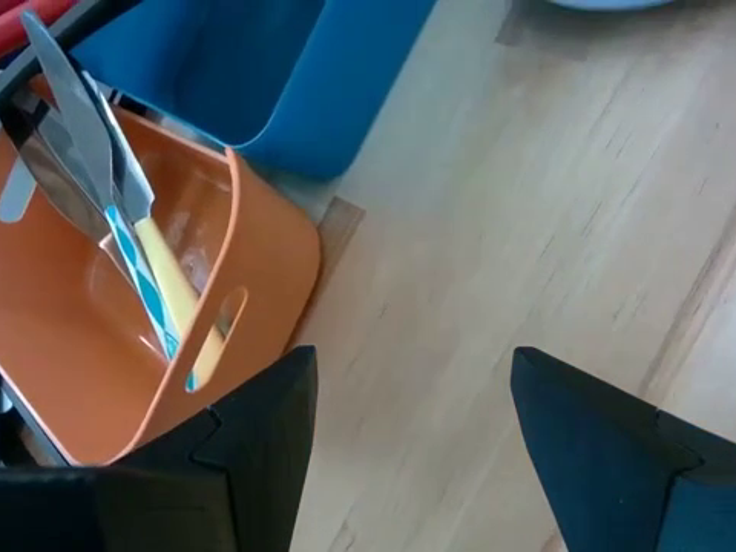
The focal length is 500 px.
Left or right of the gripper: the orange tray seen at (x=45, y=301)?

The orange tray seen at (x=45, y=301)? left.

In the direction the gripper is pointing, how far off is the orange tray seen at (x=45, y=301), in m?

Estimated 0.192 m.

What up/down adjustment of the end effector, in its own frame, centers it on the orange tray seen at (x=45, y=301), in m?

It's 0.064 m down in the gripper's frame.

